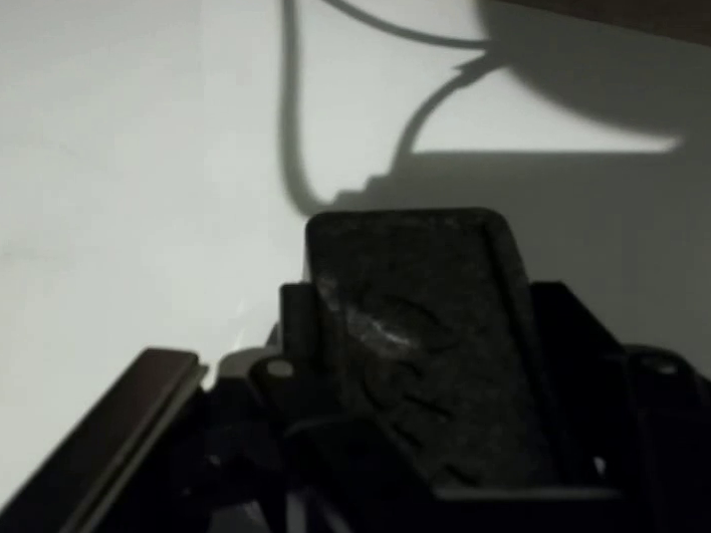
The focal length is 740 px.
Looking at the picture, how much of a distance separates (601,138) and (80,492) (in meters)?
0.305

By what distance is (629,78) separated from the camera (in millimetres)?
376

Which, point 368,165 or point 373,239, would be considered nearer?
point 373,239

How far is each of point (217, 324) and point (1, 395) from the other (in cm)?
7.7

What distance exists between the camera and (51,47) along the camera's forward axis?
1.363 ft

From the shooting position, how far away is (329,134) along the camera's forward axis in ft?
1.148

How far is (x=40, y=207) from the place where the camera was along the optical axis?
0.317 meters

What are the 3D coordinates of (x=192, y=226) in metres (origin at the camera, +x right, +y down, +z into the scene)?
(-0.069, -0.017, 0.307)

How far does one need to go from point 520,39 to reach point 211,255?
218mm

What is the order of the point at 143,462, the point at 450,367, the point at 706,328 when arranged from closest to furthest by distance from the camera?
1. the point at 143,462
2. the point at 450,367
3. the point at 706,328

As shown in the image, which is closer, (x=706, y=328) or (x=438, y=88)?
(x=706, y=328)

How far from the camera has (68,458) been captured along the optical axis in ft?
0.315

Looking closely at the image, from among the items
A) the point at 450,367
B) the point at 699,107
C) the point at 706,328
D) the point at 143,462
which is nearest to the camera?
the point at 143,462

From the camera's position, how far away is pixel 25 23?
439 mm

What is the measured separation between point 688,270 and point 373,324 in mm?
184

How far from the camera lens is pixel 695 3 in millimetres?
426

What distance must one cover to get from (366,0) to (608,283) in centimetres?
24.1

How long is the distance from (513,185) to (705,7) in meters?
0.196

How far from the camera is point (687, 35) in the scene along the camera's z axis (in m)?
0.404

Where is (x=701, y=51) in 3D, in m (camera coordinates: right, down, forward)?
(0.177, -0.111, 0.393)

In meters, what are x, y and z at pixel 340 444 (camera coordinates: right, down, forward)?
(-0.002, 0.023, 0.096)

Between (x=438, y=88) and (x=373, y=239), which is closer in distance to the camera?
(x=373, y=239)

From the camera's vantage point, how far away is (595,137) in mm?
345
